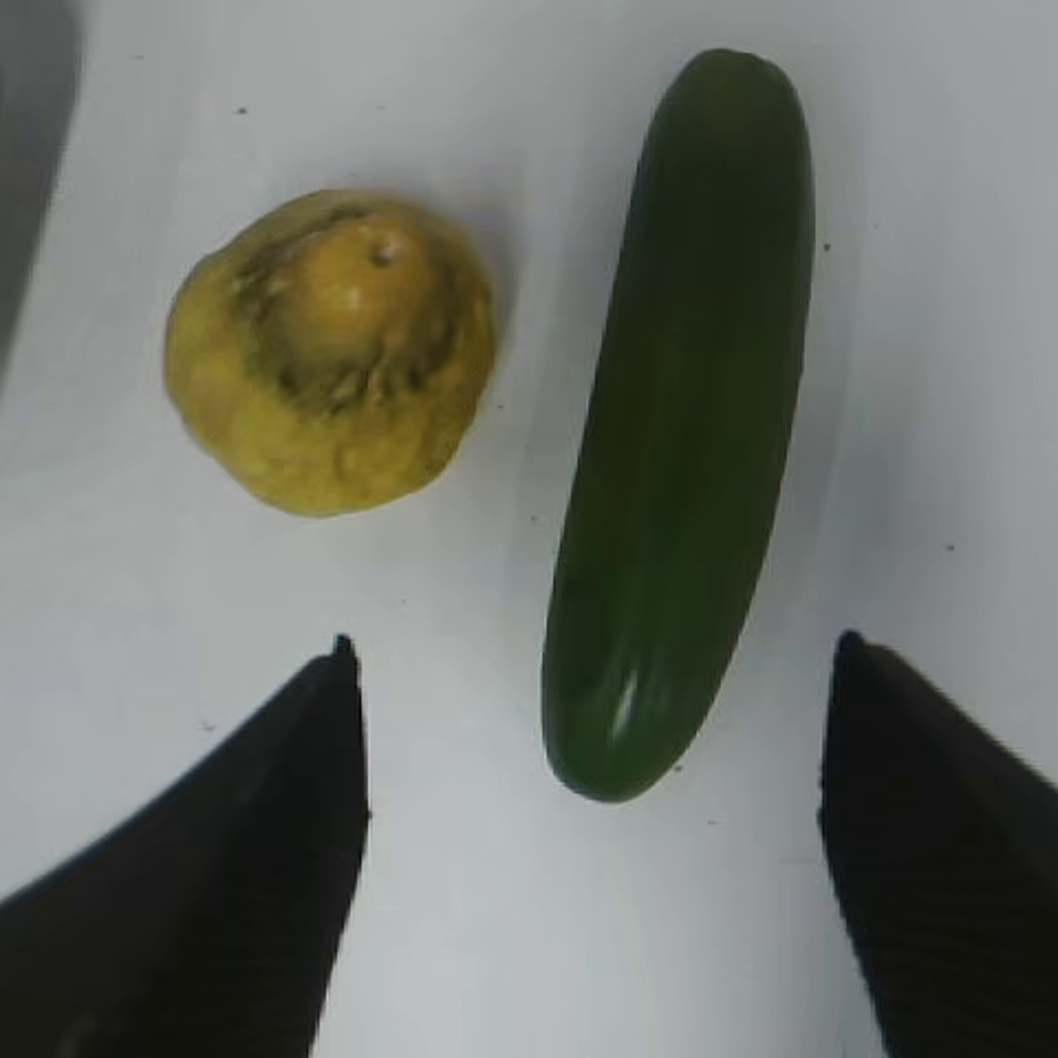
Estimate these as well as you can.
How far from the camera would you say the pear is?
a) 44.7 cm
b) 20.4 cm
Answer: b
To grasp the pear, what opening width is needed?
a) 19.9 cm
b) 7.2 cm
c) 10.1 cm
d) 14.2 cm
Answer: b
